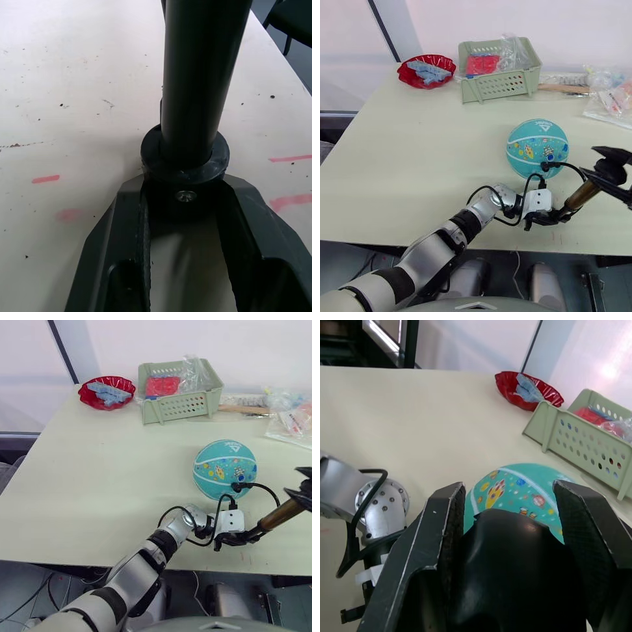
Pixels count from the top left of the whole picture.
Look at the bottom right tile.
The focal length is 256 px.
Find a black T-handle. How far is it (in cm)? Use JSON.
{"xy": [516, 573], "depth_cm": 6.7}
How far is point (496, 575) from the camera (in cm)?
6.6
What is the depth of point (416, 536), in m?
0.064
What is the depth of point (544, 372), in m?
0.967
